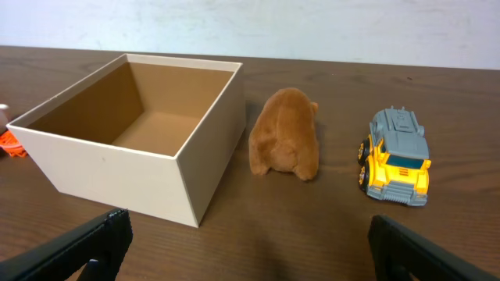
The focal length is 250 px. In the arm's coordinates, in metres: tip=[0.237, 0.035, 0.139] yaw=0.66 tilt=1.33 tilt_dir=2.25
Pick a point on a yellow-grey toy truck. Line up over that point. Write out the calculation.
Yellow-grey toy truck: at (394, 156)
Going straight down, the gripper lands: below the picture
Error right in the picture ≈ 0.135 m
Error up in the picture ≈ 0.130 m
Picture right, in the arm's axes = (cos(yaw), sin(yaw)) = (cos(0.66), sin(0.66)) = (0.790, 0.613)
Picture up, in the arm's axes = (-sin(yaw), cos(yaw)) = (-0.613, 0.790)
Move = error right × picture right + error up × picture up = 0.135 × (0.790, 0.613) + 0.130 × (-0.613, 0.790) = (0.027, 0.185) m
Target = tip + move = (0.237, 0.035) + (0.027, 0.185) = (0.264, 0.220) m
Length of the move = √(0.027² + 0.185²) = 0.187 m
Lined up to begin with (within 0.02 m)? 0.187 ≥ 0.02, so no
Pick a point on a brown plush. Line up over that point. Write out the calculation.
Brown plush: at (285, 133)
Going straight down, the gripper lands: below the picture
Error right in the picture ≈ 0.034 m
Error up in the picture ≈ 0.168 m
Picture right, in the arm's axes = (cos(yaw), sin(yaw)) = (cos(0.66), sin(0.66)) = (0.790, 0.613)
Picture up, in the arm's axes = (-sin(yaw), cos(yaw)) = (-0.613, 0.790)
Move = error right × picture right + error up × picture up = 0.034 × (0.790, 0.613) + 0.168 × (-0.613, 0.790) = (-0.076, 0.154) m
Target = tip + move = (0.237, 0.035) + (-0.076, 0.154) = (0.161, 0.189) m
Length of the move = √((-0.076)² + 0.154²) = 0.172 m
Lined up to begin with (within 0.02 m)? 0.172 ≥ 0.02, so no
